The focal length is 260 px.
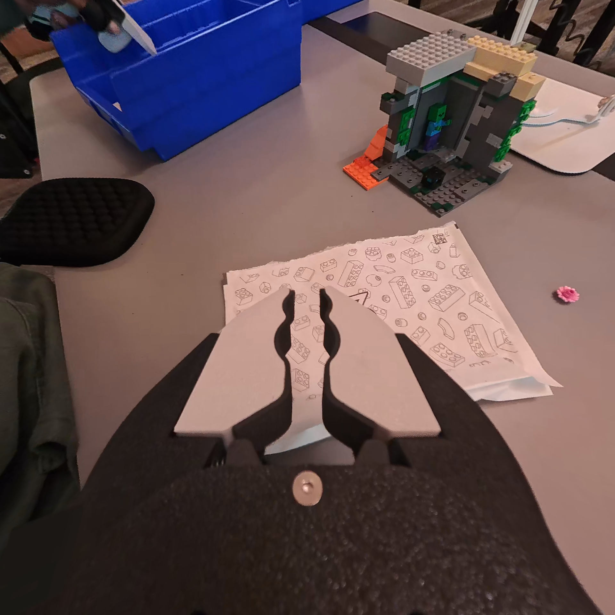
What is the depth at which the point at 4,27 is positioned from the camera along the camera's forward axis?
326 mm

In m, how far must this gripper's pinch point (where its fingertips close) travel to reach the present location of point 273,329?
0.052

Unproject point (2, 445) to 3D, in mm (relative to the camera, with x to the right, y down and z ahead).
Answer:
(-204, 92, 172)

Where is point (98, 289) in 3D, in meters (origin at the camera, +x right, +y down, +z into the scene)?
(-0.218, -0.019, 0.269)

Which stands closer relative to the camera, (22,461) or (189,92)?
(22,461)

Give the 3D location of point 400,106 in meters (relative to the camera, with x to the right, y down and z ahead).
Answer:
(0.093, -0.200, 0.257)

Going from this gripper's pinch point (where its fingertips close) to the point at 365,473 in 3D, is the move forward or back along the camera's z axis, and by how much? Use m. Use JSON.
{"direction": "back", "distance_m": 0.092}

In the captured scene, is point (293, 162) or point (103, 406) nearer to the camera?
point (103, 406)

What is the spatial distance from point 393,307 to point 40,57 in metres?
3.806

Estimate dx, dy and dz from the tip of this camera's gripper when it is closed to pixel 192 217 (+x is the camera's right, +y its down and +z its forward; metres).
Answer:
(-0.136, -0.098, 0.162)

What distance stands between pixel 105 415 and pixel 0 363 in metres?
0.082

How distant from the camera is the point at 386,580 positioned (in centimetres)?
3.9

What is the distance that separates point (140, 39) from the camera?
1.237 feet

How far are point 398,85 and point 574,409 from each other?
313 millimetres

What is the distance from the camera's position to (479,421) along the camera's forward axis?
66 mm

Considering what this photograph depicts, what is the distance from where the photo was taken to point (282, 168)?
0.334 meters

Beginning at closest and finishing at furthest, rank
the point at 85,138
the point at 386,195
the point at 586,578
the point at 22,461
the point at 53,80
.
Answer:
the point at 586,578, the point at 22,461, the point at 386,195, the point at 85,138, the point at 53,80

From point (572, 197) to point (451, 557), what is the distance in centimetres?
37.4

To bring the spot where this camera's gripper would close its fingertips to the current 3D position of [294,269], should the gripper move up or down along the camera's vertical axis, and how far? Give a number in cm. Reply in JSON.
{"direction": "up", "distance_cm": 3.0}

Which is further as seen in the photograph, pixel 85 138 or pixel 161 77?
pixel 85 138

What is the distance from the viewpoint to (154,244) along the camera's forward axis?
29.1 cm

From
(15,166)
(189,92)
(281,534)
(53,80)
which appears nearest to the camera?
(281,534)

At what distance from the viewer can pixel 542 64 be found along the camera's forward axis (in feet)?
1.281

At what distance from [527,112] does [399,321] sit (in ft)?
0.731

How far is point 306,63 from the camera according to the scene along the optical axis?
463 mm

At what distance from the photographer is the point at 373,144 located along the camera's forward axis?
30.8 centimetres

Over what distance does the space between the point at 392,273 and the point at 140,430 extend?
0.742 ft
